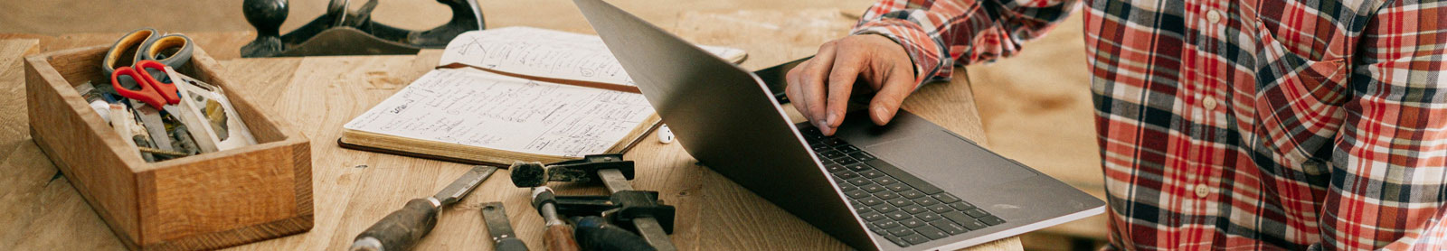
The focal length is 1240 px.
Input: Estimate the true distance between the notebook page at column 505, row 115 and the surface at column 157, row 193. Give it in metres.
Output: 0.281 m
Input: what is distance of the shirt cuff to the camera
Give it in metres.
Output: 0.930 m
Input: Work out how far the notebook page at column 505, row 115 is from the camera's viewpoint. Give it in metres.
Output: 0.854 m
Input: Estimate how far from the lens the surface at column 157, row 193 is. Give it in metres.
Output: 0.607 m
Input: Less than 0.4 m between the lens and the surface at column 1294, row 23? True or false?
Output: false
